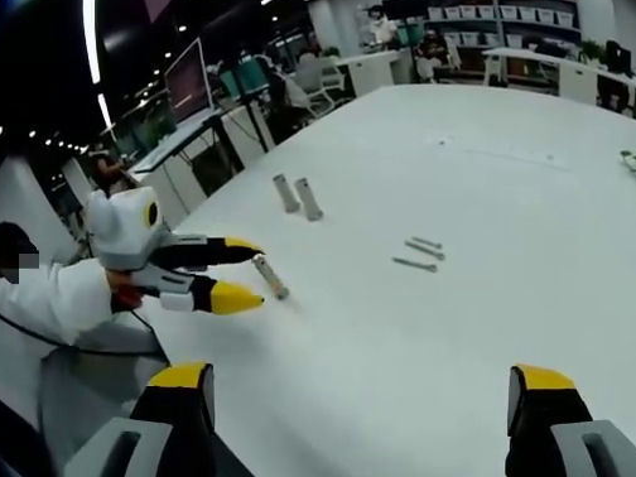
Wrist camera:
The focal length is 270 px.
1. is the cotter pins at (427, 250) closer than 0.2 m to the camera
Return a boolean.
false
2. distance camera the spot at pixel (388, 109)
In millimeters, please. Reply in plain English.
The z-distance from the camera to the spot at pixel (388, 109) is 739 mm.
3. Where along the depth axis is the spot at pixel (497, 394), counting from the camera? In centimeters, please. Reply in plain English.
From the viewpoint of this photo, the spot at pixel (497, 394) is 15.0 cm away.
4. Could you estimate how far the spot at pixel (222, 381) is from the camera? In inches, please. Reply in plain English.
The range from the camera to the spot at pixel (222, 381) is 9.8 in.
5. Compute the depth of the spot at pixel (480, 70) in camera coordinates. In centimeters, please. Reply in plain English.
The depth of the spot at pixel (480, 70) is 343.9 cm.
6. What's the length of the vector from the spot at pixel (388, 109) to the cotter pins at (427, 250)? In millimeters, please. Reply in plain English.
The spot at pixel (388, 109) and the cotter pins at (427, 250) are 617 mm apart.
